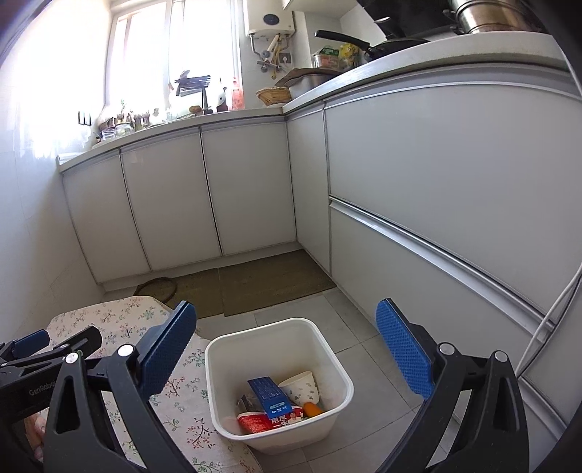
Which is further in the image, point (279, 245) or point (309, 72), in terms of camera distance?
point (279, 245)

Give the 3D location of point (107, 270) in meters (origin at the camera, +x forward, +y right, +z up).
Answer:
(0.946, -0.998, -0.162)

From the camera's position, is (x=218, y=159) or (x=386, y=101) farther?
(x=218, y=159)

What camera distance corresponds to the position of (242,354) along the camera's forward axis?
0.429m

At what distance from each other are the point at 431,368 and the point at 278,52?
5.949ft

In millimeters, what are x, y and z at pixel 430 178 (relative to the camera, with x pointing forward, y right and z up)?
(340, 264, 115)

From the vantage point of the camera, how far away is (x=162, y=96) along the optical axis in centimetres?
121.3

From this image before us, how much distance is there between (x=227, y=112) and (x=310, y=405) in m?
1.100

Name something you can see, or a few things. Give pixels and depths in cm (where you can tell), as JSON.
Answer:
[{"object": "white cable", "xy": [546, 313]}, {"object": "blue box", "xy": [271, 394], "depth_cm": 40.5}, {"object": "bin", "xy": [317, 330], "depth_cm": 41.2}]

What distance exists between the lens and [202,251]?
1.094 m

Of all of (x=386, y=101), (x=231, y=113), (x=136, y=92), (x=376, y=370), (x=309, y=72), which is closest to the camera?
(x=386, y=101)

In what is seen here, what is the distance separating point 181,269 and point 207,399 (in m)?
0.945

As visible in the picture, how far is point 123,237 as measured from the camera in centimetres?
92.1

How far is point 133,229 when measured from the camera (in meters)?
0.928

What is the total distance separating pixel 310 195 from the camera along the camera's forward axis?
35.91 inches

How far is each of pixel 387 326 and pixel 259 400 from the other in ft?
1.459

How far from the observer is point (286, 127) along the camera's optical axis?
3.232ft

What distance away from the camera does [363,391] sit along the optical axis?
49.8 centimetres
